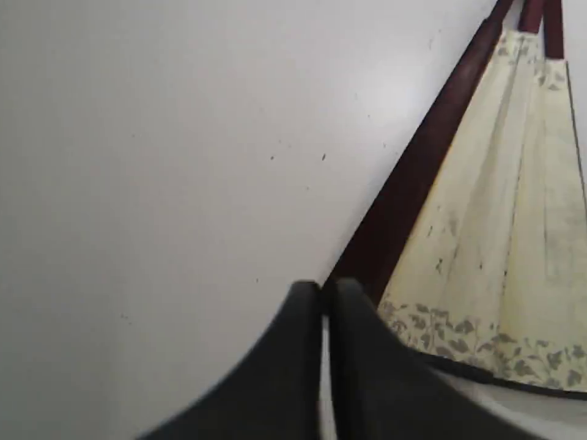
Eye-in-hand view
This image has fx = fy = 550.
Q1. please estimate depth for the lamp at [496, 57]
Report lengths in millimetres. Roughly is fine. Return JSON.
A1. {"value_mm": null}

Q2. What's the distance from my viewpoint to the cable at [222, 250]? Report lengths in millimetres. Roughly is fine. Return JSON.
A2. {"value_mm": null}

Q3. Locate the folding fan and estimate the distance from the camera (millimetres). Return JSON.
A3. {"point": [503, 244], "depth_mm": 294}

